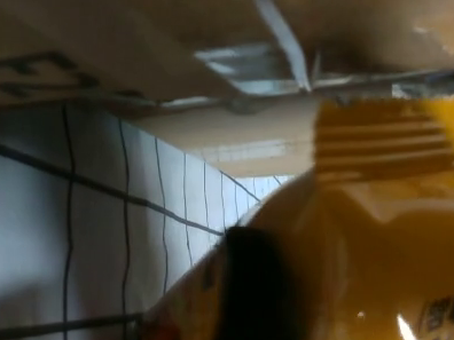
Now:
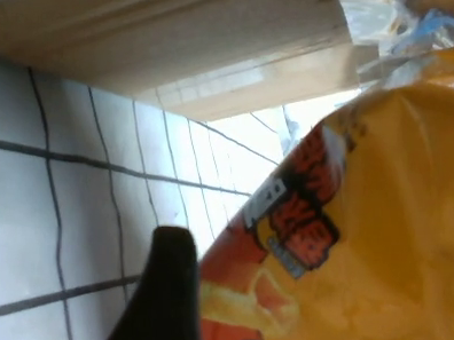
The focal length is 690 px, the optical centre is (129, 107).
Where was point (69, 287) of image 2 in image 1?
[129, 313]
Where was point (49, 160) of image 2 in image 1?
[126, 203]
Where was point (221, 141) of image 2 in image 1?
[244, 195]
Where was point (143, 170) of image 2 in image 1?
[185, 216]
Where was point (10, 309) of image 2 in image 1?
[93, 324]
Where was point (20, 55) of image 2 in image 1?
[122, 113]
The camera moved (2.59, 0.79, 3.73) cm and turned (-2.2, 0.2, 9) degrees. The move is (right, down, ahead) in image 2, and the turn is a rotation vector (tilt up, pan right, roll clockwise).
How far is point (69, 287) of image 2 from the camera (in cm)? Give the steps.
In image 1: (129, 313)
Lens distortion: small
Without the rotation = (129, 313) rotated by (2.2, -0.2, -9) degrees = (156, 282)
Shift in x = 156 - 69 = 87 px
Pixels from centre = 156 - 129 = 27 px
Depth = (focal length * move right - pixels from centre * move ahead) / shift = (690 * 2.59 - 27 * 3.73) / 87 = (1787.1 - 100.71) / 87 = 1686.39 / 87 = 19.4 cm
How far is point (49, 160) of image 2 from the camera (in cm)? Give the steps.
In image 1: (126, 203)
Lens distortion: small
Without the rotation = (126, 203) rotated by (2.2, -0.2, -9) degrees = (137, 176)
Shift in x = 137 - 49 = 88 px
Pixels from centre = 137 - 129 = 8 px
Depth = (focal length * move right - pixels from centre * move ahead) / shift = (690 * 2.59 - 8 * 3.73) / 88 = (1787.1 - 29.84) / 88 = 1757.26 / 88 = 20.0 cm
